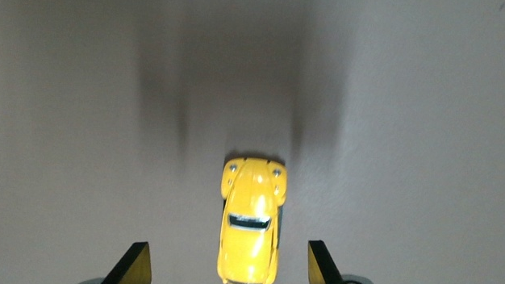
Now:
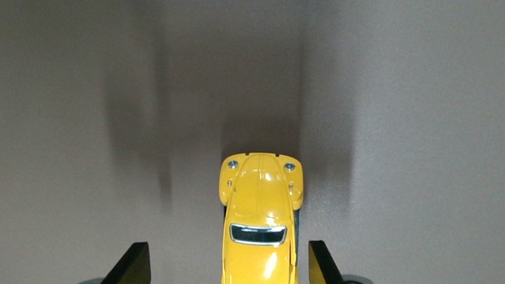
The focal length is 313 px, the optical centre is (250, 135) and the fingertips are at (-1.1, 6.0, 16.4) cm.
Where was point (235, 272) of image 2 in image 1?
[229, 250]
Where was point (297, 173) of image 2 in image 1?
[282, 178]
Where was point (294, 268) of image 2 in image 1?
[275, 250]
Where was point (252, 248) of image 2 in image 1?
[243, 233]
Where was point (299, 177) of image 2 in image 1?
[284, 180]
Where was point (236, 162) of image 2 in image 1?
[236, 166]
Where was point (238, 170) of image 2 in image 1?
[236, 172]
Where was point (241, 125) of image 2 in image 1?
[242, 134]
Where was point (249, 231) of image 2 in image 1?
[242, 220]
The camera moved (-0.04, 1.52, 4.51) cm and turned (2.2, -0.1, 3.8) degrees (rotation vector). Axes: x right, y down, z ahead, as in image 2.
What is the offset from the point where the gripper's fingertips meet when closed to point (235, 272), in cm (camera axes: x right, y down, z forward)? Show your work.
Same point in image 1: (229, 250)
Lens distortion: small
Without the rotation = (229, 250) rotated by (-2.2, 0.1, -3.8) degrees = (237, 265)
Disparity in y = 265 − 272 = -7 px, too small to triangulate
Depth by eye ≈ 15.8 cm
Right of the camera = (x − centre x) × depth ÷ focal length = (235 − 250) × 15.8 ÷ 313 = -0.8 cm
Down from the camera = (y − centre y) × depth ÷ focal length = (272 − 135) × 15.8 ÷ 313 = 6.9 cm
From the fingertips = (right, down, depth) − fingertips = (-0.8, 6.9, 15.8) − (-1.1, 6.0, 16.4) = (0.3, 0.9, -0.6) cm
Is that point where the fingertips would close? yes
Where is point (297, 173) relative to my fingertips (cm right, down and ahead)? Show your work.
Same point in image 1: (282, 178)
Lens distortion: small
Without the rotation = (282, 178) rotated by (-2.2, 0.1, -3.8) degrees = (286, 188)
Disparity in y = 188 − 173 = 15 px
Pixels from centre = 188 − 135 = 53 px
Depth = (focal length × move down − pixels from centre × move ahead) ÷ disparity = (313 × 1.52 − 53 × 4.51) ÷ 15 = (475.76 − 239.03) ÷ 15 = 236.73 ÷ 15 = 15.8 cm
Right of the camera = (x − centre x) × depth ÷ focal length = (297 − 250) × 15.8 ÷ 313 = 2.4 cm
Down from the camera = (y − centre y) × depth ÷ focal length = (173 − 135) × 15.8 ÷ 313 = 1.9 cm
From the fingertips = (right, down, depth) − fingertips = (2.4, 1.9, 15.8) − (-1.1, 6.0, 16.4) = (3.5, -4.1, -0.6) cm
Is that point where the fingertips would close? no
